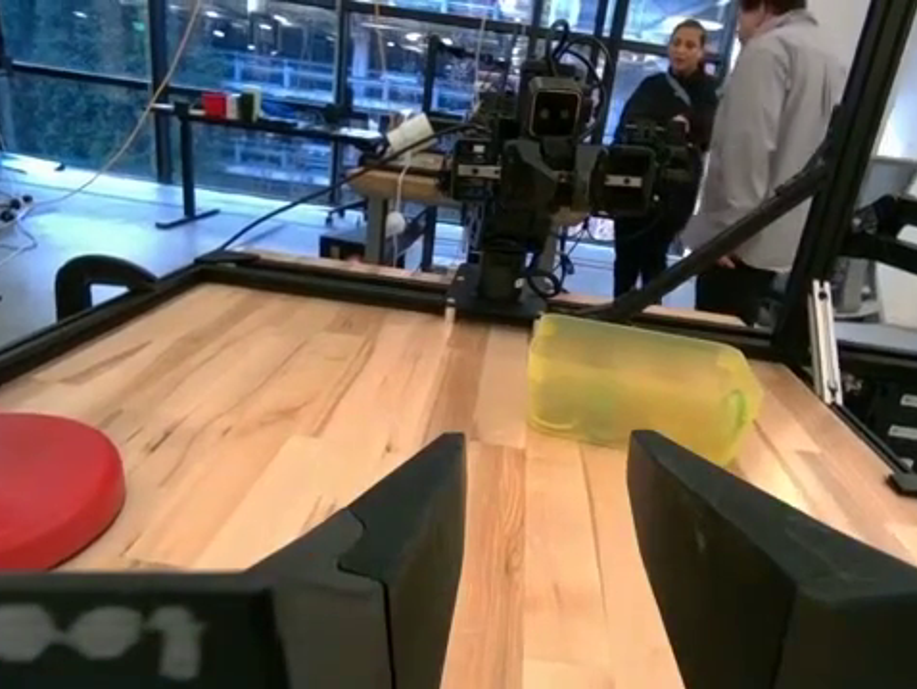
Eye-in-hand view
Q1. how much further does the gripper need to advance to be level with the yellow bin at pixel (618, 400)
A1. 35.6 cm

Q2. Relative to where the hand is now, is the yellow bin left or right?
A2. right

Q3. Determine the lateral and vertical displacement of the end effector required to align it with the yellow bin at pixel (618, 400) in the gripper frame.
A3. right 8.5 cm; down 14.9 cm

